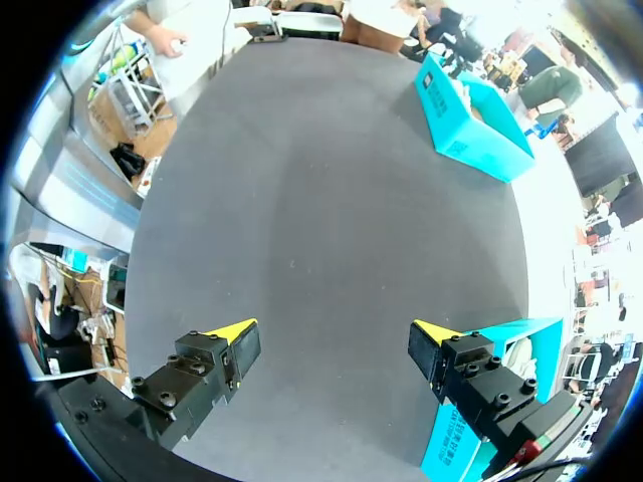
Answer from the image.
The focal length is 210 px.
Can you tell how far the spot at column 383, row 122 is from the camera, in millimeters? No need to be exact.
Answer:
438mm
How long would a straight line from the spot at column 382, row 104 to the spot at column 479, row 127 be, in millimeters? No need to be exact.
Answer:
260mm
Find the depth of the spot at column 479, row 127. I need it in millimeters. No need to be exact.
Answer:
313mm
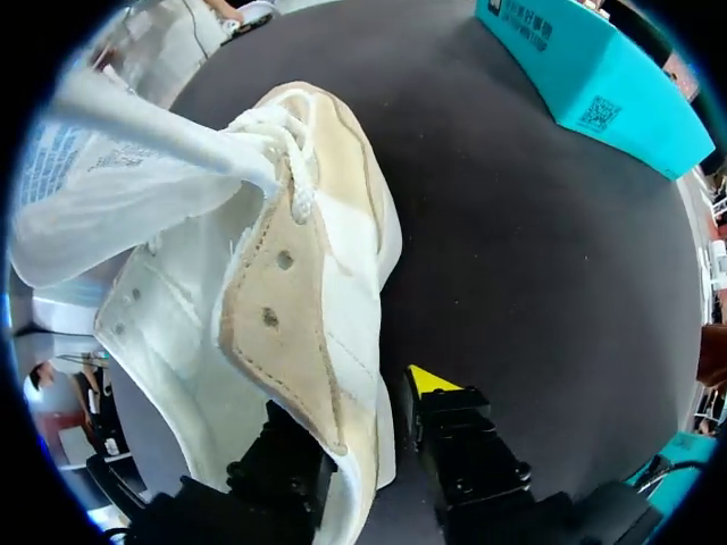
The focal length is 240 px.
Can you tell how far the spot at column 543, row 362 is from the camera, in millimeters? No need to be exact.
Answer:
126mm
How long would a straight line from the spot at column 410, row 86 to the spot at column 309, row 81 be, in millimeters? No need to be exact.
Answer:
117mm
Find the depth of the spot at column 410, row 86. I need it in millimeters. No need to be exact.
Answer:
174mm
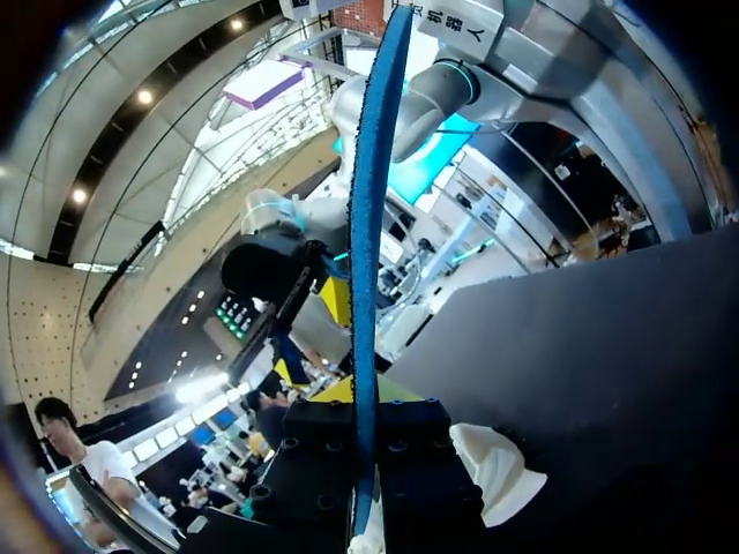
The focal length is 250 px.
Can you tell how far the spot at column 479, row 358 is from the camera, in millimeters? No need to be exact.
Answer:
463mm
How long would a straight line from the spot at column 479, row 358 to the spot at column 418, row 146 be, in millimeters? No need to be exact.
Answer:
438mm
Find the depth of the spot at column 418, row 146. I need it in millimeters. No need to be exact.
Answer:
380mm
